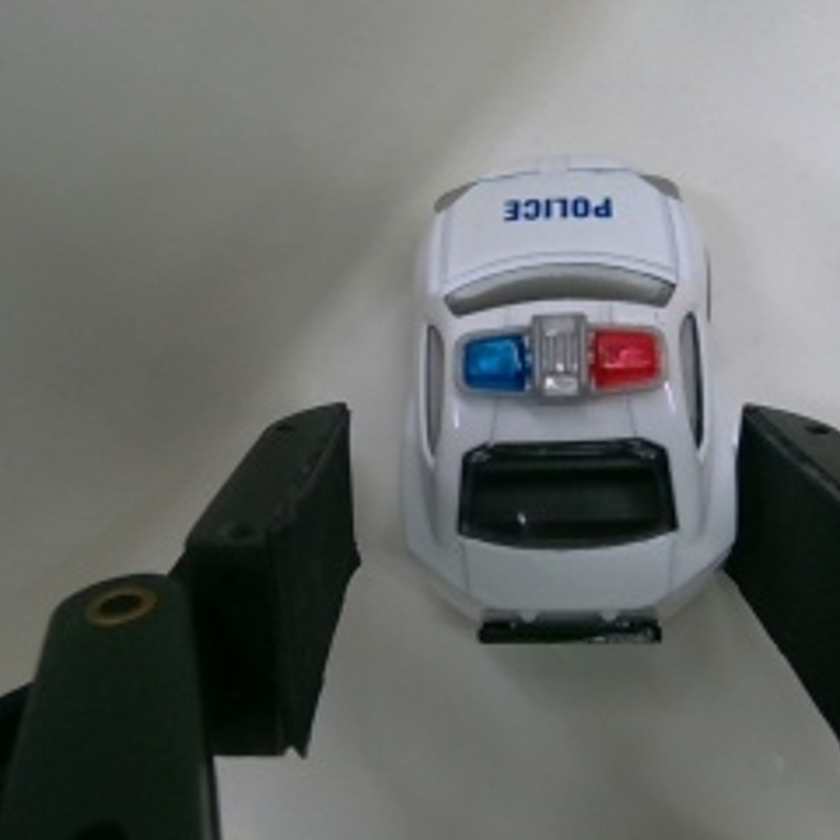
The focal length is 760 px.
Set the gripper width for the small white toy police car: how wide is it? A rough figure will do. 0.03 metres.
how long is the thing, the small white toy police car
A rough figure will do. 0.06 metres.
